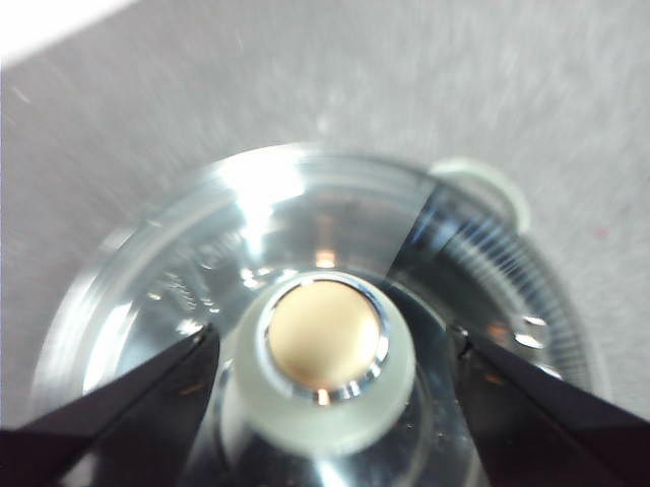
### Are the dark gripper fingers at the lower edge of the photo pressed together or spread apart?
The gripper fingers are spread apart.

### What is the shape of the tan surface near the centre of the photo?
Round, like a disc.

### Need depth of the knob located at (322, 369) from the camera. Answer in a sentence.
In this image, the depth of the knob located at (322, 369) is roughly 15.5 centimeters.

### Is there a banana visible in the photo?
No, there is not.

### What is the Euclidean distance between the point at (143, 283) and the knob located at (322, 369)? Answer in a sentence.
Measured in 3D, the distance from the point at (143, 283) to the knob located at (322, 369) is 12.6 centimeters.

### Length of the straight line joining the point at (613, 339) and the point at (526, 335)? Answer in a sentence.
distance from the point at (613, 339) to the point at (526, 335) is roughly 17.5 centimeters

